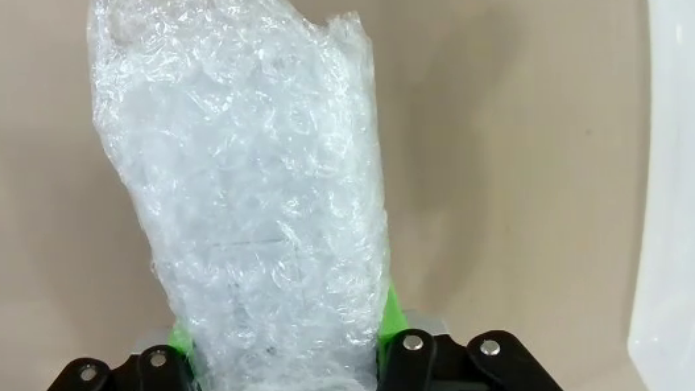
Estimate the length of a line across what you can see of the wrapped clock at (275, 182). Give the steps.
Actual size ≈ 5.9 cm
Edges: (130, 195), (381, 174)
Size in the image = √((381 − 130)² + (195 − 174)²) = 252 px
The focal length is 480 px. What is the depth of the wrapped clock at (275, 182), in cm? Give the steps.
Distance from the camera = focal length × actual size / size in the image = 480 × 5.9 / 252 = 11.2 cm
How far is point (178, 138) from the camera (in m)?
0.104
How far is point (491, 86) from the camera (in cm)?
17.8
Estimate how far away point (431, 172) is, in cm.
19.0
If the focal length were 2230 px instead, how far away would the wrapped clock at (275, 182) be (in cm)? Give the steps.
Distance from the camera = focal length × actual size / size in the image = 2230 × 5.9 / 252 = 52.2 cm
